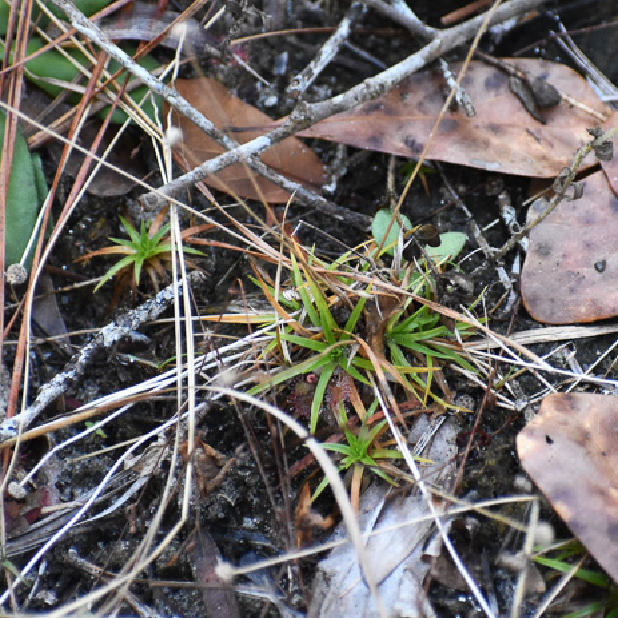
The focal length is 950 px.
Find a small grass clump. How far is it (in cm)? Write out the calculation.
Pixel: (140, 255)
Edges: (95, 287), (199, 227)
Size in pixels = sqrt((199 - 95)**2 + (287 - 227)**2) = 120 px
Physical size ~ 2.8 cm
Distance from the camera = focal length * physical size / size in pixels = 950 * 2.8 / 120 = 22.2 cm
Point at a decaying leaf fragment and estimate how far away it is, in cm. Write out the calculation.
Pixel: (474, 134)
Edges: (303, 134), (607, 112)
Size in pixels = sqrt((607 - 303)**2 + (134 - 112)**2) = 305 px
Physical size ~ 7.2 cm
Distance from the camera = focal length * physical size / size in pixels = 950 * 7.2 / 305 = 22.4 cm
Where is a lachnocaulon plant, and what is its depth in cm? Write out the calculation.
Pixel: (357, 347)
Edges: (292, 240), (399, 454)
Size in pixels = sqrt((399 - 292)**2 + (454 - 240)**2) = 239 px
Physical size ~ 5.1 cm
Distance from the camera = focal length * physical size / size in pixels = 950 * 5.1 / 239 = 20.3 cm
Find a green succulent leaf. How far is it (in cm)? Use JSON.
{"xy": [383, 226], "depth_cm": 21.6}
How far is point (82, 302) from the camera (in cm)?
22.5
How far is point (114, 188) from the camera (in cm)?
22.6
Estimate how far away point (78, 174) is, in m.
0.227
